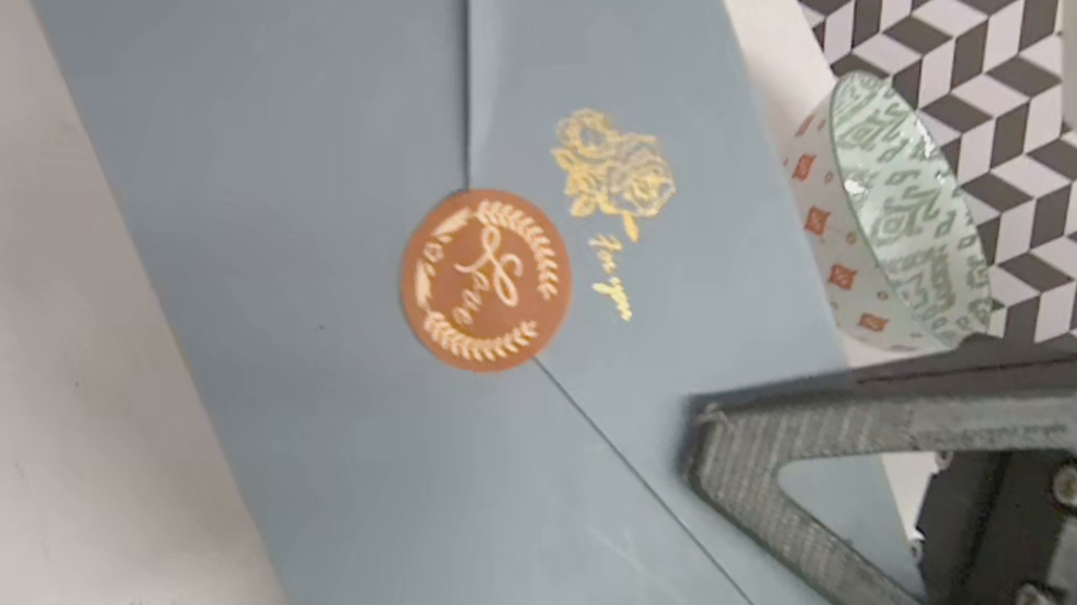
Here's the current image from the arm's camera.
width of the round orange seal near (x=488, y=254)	30 mm
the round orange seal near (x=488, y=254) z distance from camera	166 mm
